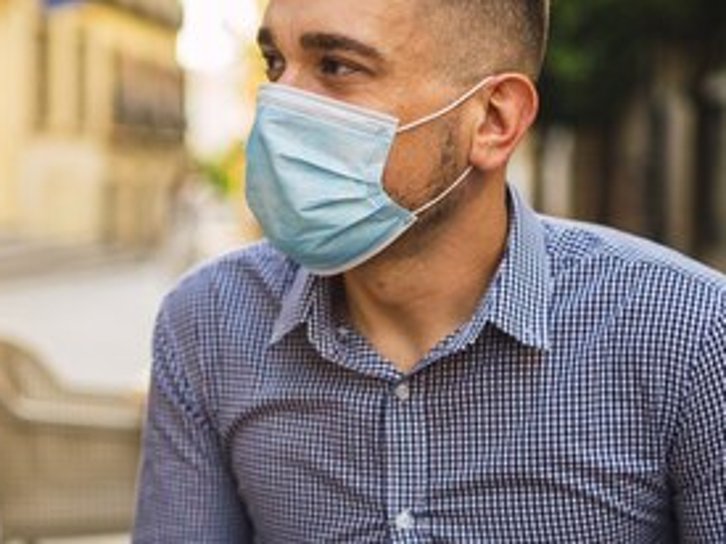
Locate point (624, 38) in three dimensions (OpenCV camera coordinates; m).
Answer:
(2.77, -2.47, 18.88)

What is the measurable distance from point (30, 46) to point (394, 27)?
3272 centimetres

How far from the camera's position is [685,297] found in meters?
1.95

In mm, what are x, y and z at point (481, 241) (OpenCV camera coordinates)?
(141, -36, 2102)

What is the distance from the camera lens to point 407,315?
209cm

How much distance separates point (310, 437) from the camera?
80.3 inches

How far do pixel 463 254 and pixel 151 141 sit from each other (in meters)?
44.3

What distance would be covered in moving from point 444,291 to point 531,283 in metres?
0.12

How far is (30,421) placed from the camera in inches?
169

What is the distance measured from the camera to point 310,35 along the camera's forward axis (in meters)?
2.01

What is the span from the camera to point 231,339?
2136 mm

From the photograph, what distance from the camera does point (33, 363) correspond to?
505cm

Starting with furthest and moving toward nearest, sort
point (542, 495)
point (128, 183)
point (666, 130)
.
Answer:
point (128, 183) → point (666, 130) → point (542, 495)

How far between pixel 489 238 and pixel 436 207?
8cm

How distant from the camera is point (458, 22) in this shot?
2.04 meters

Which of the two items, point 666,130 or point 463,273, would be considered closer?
point 463,273

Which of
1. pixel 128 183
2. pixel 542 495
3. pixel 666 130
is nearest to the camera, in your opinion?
pixel 542 495

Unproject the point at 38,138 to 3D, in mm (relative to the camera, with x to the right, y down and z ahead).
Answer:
(-6255, -2566, 33997)

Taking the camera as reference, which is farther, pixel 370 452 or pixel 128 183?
pixel 128 183

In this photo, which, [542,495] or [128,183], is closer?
[542,495]

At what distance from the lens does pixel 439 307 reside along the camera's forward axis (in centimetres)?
208

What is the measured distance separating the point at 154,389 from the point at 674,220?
25758 mm

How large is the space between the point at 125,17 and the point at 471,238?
4190cm
